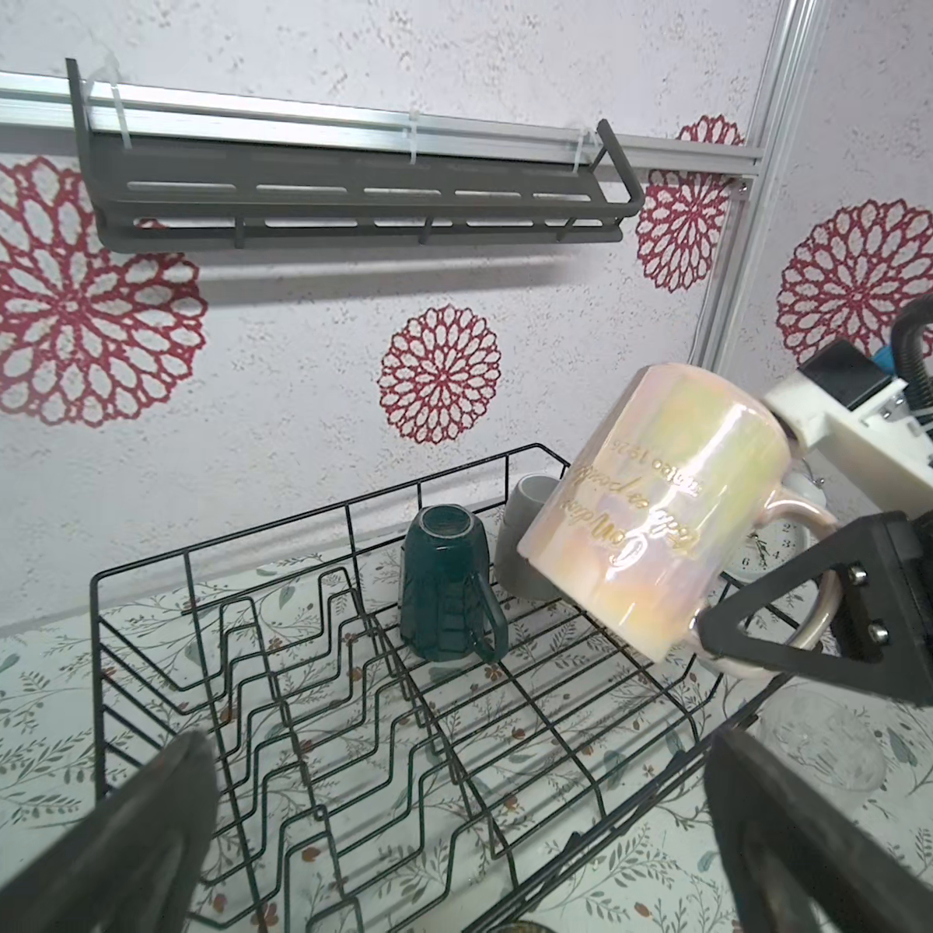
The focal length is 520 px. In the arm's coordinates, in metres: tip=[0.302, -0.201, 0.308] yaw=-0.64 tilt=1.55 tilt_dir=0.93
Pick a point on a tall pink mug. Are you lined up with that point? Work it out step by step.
Tall pink mug: at (655, 518)
Spot straight below the gripper: below the picture
Offset right in the picture ≈ 0.068 m
Offset up in the picture ≈ 0.104 m
Picture right, in the arm's axes = (cos(yaw), sin(yaw)) = (cos(-0.64), sin(-0.64)) = (0.802, -0.597)
Picture up, in the arm's axes = (-sin(yaw), cos(yaw)) = (0.597, 0.802)
Move = offset right × picture right + offset up × picture up = 0.068 × (0.802, -0.597) + 0.104 × (0.597, 0.802) = (0.117, 0.043) m
New position = tip + move = (0.302, -0.201) + (0.117, 0.043) = (0.419, -0.158) m
Distance to move = √(0.117² + 0.043²) = 0.125 m
Lined up (within 0.02 m)? 0.125 ≥ 0.02, so no
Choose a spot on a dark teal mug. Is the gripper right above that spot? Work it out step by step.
Dark teal mug: at (445, 581)
Spot straight below the gripper: below the picture
Offset right in the picture ≈ -0.017 m
Offset up in the picture ≈ 0.272 m
Picture right, in the arm's axes = (cos(yaw), sin(yaw)) = (cos(-0.64), sin(-0.64)) = (0.802, -0.597)
Picture up, in the arm's axes = (-sin(yaw), cos(yaw)) = (0.597, 0.802)
Move = offset right × picture right + offset up × picture up = -0.017 × (0.802, -0.597) + 0.272 × (0.597, 0.802) = (0.149, 0.228) m
New position = tip + move = (0.302, -0.201) + (0.149, 0.228) = (0.451, 0.027) m
Distance to move = √(0.149² + 0.228²) = 0.272 m
Lined up (within 0.02 m)? 0.272 ≥ 0.02, so no
